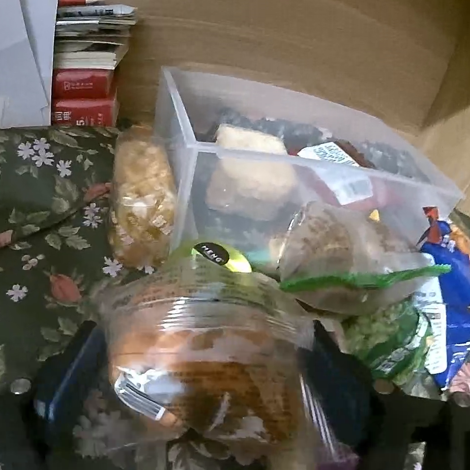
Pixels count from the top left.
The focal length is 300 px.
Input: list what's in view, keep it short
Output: bagged bread, clear plastic bin, snack bags, floral cloth, gripper
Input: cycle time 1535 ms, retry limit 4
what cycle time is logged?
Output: 1535 ms
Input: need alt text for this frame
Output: A gripper at a plastic-wrapped bread pack, with a clear bin and assorted food bags on a dark floral cloth.
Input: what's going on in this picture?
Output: Gripper fingers are on either side of a bag of bread, with other packaged food and a clear plastic bin behind it on a flowery cloth.
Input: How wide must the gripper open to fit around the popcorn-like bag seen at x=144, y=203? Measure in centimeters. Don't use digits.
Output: three centimetres
